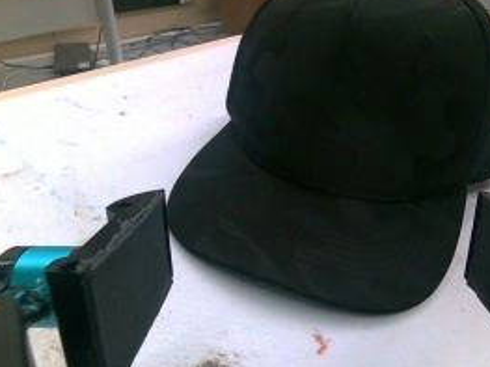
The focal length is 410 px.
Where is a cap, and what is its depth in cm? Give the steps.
Position in the image: (319, 192)
Edges: (232, 78), (464, 184)
Span in pixels = sqrt((464 - 232)^2 + (184 - 78)^2) = 255 px
True span ≈ 17.1 cm
Distance = focal length * true span / span in pixels = 410 * 17.1 / 255 = 27.5 cm
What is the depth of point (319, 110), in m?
0.246
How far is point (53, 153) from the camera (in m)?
0.306
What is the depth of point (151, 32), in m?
2.714
